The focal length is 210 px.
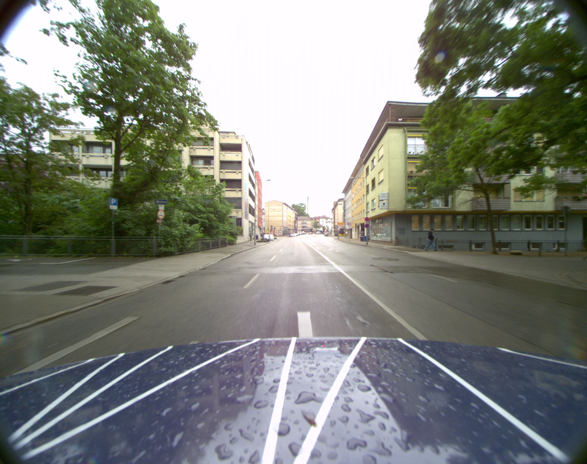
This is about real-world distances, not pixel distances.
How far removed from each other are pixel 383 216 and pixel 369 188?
724 cm

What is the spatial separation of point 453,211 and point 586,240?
35.7ft

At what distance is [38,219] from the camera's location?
1722 cm

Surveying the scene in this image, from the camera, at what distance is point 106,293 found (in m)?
5.97

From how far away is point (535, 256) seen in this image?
1409cm

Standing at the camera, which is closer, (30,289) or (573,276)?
(30,289)

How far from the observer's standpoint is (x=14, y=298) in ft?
17.8

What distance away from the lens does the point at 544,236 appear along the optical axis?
23.5 meters

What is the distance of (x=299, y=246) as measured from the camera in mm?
25170

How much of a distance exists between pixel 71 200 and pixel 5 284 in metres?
19.7

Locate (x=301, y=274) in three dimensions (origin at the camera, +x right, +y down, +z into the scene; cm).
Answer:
(30, 161, 834)

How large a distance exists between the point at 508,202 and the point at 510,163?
574 inches

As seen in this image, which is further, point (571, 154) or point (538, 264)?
point (571, 154)

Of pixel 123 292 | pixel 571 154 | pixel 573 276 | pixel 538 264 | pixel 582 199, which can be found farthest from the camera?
pixel 582 199

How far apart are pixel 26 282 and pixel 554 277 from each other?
19.1 m

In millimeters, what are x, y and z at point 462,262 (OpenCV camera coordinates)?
(9271, 1573, 11380)

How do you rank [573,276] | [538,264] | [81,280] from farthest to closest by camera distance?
[538,264]
[573,276]
[81,280]

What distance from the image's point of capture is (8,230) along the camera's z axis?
663 inches

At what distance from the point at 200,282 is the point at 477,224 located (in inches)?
1146

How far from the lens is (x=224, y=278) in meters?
8.17

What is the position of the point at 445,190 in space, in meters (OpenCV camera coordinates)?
(9.91, -2.89, 13.51)

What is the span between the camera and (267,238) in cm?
4074

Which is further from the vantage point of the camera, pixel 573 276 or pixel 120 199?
pixel 120 199
